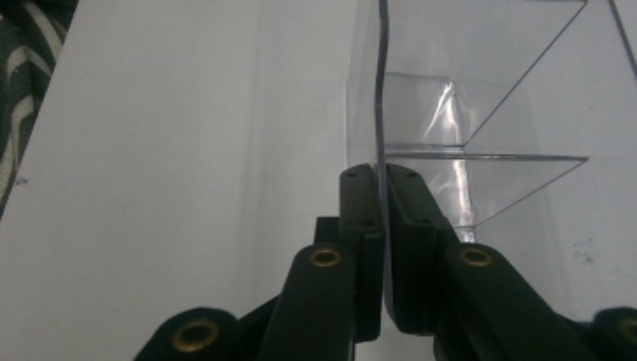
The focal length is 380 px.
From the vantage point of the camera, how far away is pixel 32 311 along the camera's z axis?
16.1cm

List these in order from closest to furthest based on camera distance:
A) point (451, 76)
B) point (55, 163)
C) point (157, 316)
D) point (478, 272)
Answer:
point (478, 272), point (157, 316), point (55, 163), point (451, 76)

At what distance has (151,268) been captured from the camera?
16.8 cm

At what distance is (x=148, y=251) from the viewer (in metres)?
0.171

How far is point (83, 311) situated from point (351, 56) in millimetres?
170

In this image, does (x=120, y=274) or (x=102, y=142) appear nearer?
(x=120, y=274)

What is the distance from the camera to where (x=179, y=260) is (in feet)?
0.558

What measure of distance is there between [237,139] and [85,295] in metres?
0.093

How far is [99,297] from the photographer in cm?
16.4

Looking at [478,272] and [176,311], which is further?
[176,311]

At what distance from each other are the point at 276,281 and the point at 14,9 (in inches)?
10.22

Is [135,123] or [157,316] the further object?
[135,123]

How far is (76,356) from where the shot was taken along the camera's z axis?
15.5 cm

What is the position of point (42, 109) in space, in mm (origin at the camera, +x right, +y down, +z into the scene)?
(-135, -35, 192)

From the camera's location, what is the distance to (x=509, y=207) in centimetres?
18.3

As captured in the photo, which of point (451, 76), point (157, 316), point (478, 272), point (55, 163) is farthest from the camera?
point (451, 76)

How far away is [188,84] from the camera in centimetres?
20.0

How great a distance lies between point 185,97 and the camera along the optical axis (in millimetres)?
198

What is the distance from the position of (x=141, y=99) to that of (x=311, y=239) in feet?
0.369

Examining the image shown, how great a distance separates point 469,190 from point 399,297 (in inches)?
5.02

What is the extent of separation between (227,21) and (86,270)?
0.145 m

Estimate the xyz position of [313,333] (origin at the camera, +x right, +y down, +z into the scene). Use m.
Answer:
(-0.001, 0.022, 0.054)

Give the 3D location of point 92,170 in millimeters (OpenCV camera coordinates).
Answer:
(-105, -5, 182)
